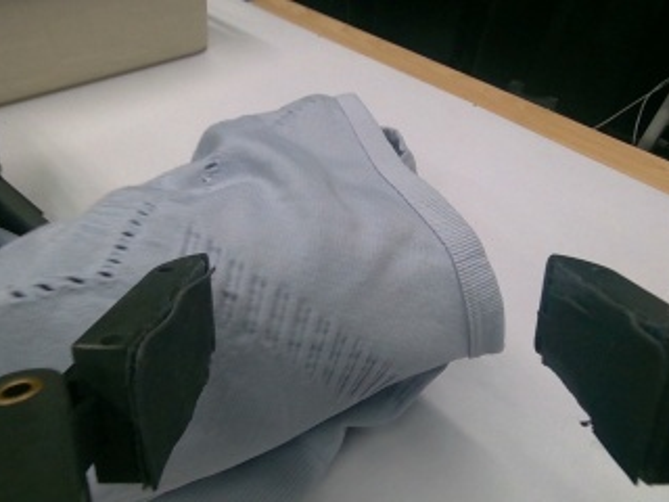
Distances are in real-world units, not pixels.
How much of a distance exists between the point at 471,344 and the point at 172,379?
0.101 meters

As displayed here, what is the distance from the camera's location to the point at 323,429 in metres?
0.163

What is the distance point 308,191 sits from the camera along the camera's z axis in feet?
0.422

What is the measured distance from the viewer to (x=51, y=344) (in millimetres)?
91

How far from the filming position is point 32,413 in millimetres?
55

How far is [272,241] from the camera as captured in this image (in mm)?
115

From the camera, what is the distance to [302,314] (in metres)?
0.113

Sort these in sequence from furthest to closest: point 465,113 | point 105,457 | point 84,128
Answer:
point 465,113
point 84,128
point 105,457

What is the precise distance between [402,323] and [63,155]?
273 millimetres

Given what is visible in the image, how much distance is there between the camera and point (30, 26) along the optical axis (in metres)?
0.316

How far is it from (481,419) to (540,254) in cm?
11.8

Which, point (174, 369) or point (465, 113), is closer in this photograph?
point (174, 369)

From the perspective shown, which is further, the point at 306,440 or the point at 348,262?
the point at 306,440

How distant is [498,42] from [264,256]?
1.633 metres

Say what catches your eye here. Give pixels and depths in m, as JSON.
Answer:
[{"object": "banded hem", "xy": [463, 272], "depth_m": 0.139}]

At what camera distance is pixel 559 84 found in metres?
1.833

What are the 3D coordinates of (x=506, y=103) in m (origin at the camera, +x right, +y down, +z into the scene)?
(0.174, -0.148, 0.455)

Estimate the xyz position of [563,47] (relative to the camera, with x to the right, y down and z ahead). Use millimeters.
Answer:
(887, -790, 1747)
